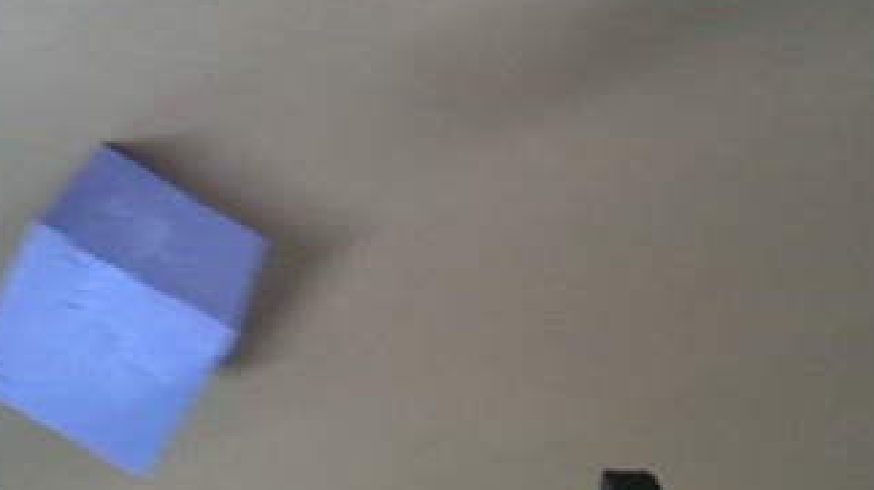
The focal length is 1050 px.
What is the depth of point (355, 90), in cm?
32.8
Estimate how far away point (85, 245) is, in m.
0.288
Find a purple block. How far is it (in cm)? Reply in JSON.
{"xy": [117, 309], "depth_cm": 29.1}
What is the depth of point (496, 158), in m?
0.332
